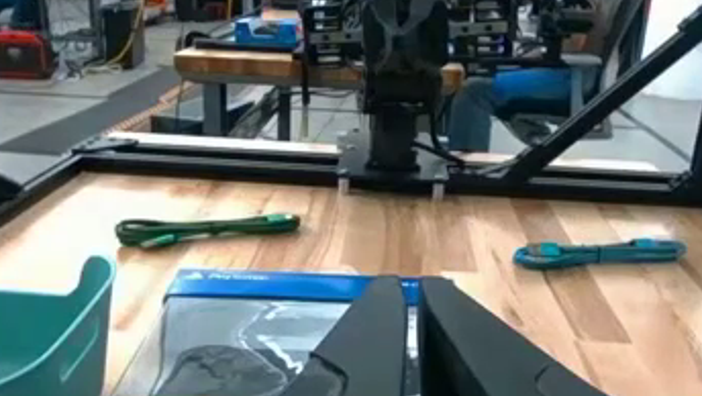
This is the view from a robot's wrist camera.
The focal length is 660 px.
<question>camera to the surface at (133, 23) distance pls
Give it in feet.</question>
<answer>17.7 feet</answer>
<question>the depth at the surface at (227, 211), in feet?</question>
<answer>2.2 feet</answer>
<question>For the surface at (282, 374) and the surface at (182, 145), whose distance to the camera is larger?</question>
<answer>the surface at (182, 145)</answer>
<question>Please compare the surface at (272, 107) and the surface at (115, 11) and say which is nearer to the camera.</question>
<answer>the surface at (272, 107)</answer>
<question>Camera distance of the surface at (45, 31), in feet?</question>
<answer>17.0 feet</answer>
